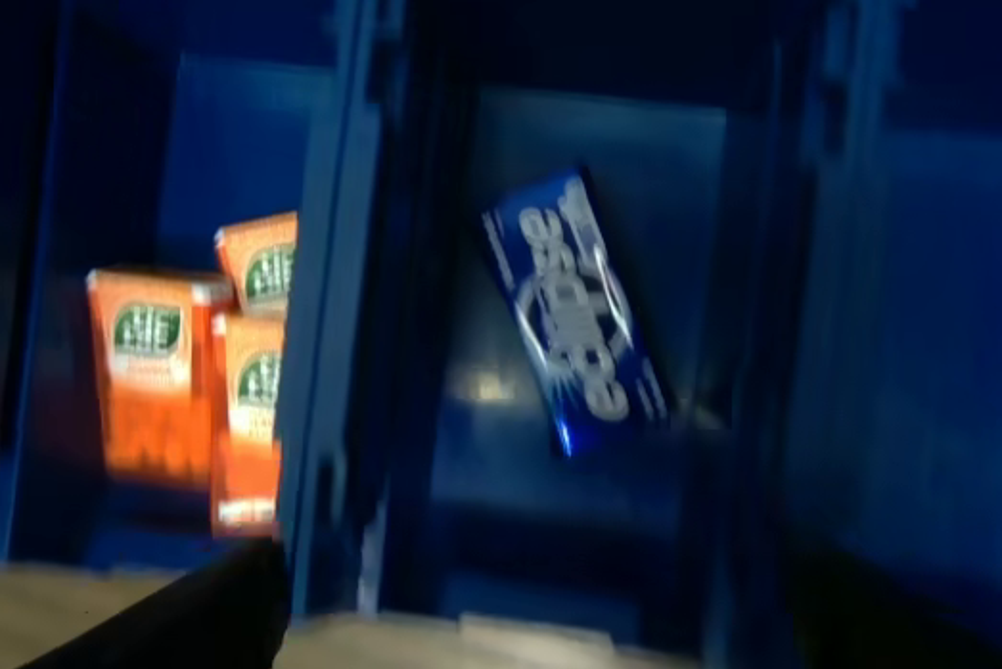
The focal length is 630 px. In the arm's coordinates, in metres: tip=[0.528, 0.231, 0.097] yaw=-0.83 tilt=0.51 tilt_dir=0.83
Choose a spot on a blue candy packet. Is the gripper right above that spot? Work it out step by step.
Blue candy packet: pixel (577, 317)
Where the gripper would land: (562, 454)
Error right in the image ≈ 0.003 m
Error up in the image ≈ 0.042 m
Image right, in the arm's axes = (cos(yaw), sin(yaw)) = (cos(-0.83), sin(-0.83)) = (0.675, -0.738)
Image up, in the arm's axes = (-sin(yaw), cos(yaw)) = (0.738, 0.675)
Move = error right · image right + error up · image up = 0.003 · (0.675, -0.738) + 0.042 · (0.738, 0.675) = (0.033, 0.026) m
Goal = tip + move = (0.528, 0.231) + (0.033, 0.026) = (0.561, 0.257) m
Distance to move = √(0.033² + 0.026²) = 0.042 m
Lined up (within 0.02 m)? 0.042 ≥ 0.02, so no
